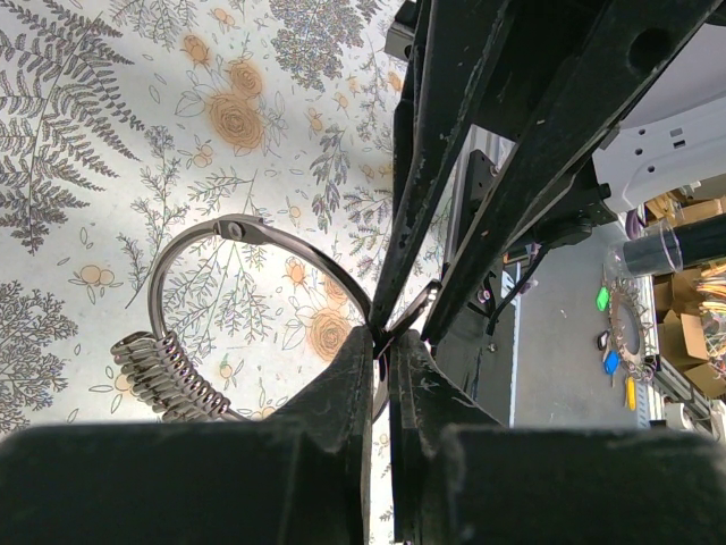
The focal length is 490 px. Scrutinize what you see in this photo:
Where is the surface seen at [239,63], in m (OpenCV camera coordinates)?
(-0.093, -0.160, 0.380)

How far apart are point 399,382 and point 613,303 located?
76.3cm

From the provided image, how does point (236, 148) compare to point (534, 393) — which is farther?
point (534, 393)

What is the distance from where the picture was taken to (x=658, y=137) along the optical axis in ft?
1.263

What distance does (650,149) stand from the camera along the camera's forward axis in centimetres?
38.7

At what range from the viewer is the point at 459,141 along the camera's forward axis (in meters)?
0.107

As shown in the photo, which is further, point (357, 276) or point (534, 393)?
point (534, 393)

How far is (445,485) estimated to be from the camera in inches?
1.25

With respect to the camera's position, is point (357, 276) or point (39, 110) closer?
point (39, 110)

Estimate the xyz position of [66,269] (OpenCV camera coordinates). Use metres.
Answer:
(-0.156, -0.001, 0.266)

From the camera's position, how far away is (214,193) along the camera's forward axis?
33.6 centimetres

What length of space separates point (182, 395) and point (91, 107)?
0.206 meters

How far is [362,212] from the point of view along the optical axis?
1.402 feet

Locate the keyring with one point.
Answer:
[210,228]

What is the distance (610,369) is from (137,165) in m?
0.655

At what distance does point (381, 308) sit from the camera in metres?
0.122

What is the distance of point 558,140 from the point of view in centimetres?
10.2

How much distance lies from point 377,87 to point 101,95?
265 millimetres
